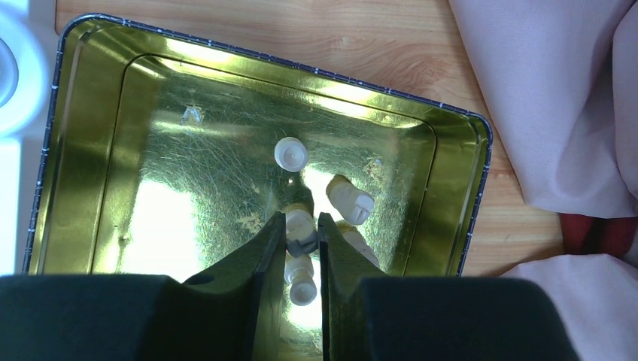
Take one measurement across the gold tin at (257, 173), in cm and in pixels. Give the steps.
True span ~ 16.8 cm
Edge pixels: (45, 140), (477, 208)
Apparent span = sqrt((477 - 45)**2 + (208 - 140)**2) = 437 px
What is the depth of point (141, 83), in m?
0.160
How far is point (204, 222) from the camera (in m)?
0.174
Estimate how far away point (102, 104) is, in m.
0.142
